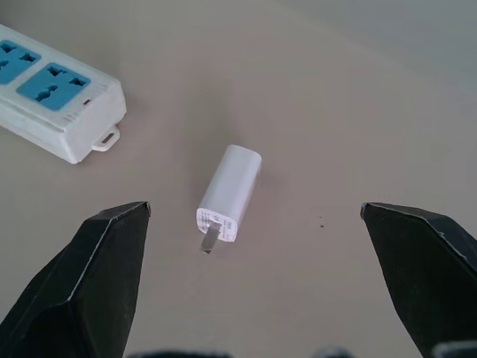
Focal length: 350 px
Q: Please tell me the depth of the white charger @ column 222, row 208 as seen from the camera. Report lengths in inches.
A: 7 inches
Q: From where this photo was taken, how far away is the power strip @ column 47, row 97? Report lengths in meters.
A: 0.21 meters
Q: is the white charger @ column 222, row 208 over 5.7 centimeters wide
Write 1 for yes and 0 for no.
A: 0
